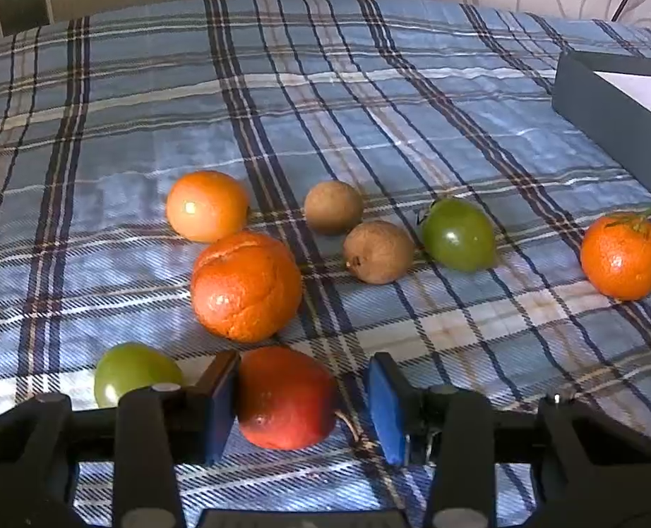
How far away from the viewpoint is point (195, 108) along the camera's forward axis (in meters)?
0.31

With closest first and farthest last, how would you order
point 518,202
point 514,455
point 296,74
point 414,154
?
point 514,455
point 518,202
point 414,154
point 296,74

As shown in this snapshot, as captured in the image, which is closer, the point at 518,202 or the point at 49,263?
the point at 49,263

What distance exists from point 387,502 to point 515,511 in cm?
3.6

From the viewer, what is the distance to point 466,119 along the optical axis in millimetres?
309

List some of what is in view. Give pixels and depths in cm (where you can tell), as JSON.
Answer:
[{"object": "paler orange", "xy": [206, 206], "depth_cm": 20.6}, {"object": "stemmed tangerine", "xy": [623, 256], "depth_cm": 18.9}, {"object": "large orange", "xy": [247, 287], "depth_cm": 16.8}, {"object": "green fruit", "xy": [133, 372]}, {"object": "plaid blanket", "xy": [25, 193], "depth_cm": 24.2}, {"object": "red apple", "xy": [284, 397], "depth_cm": 13.1}]

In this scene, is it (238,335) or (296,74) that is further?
(296,74)

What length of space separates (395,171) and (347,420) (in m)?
0.14

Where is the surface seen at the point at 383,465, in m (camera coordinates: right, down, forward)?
(0.017, 0.059, 0.147)

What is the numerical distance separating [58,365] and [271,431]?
3.51 inches

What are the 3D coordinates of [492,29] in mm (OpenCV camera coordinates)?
(156, -214, 436)

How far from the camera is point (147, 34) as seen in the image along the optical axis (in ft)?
1.15

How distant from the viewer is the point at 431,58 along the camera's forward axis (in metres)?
0.38

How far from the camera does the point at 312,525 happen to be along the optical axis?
6.2 centimetres

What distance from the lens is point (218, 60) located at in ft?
1.15

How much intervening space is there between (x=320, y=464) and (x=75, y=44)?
1.129ft

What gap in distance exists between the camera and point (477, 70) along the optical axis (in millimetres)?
373

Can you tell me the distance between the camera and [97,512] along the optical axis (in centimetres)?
12.7
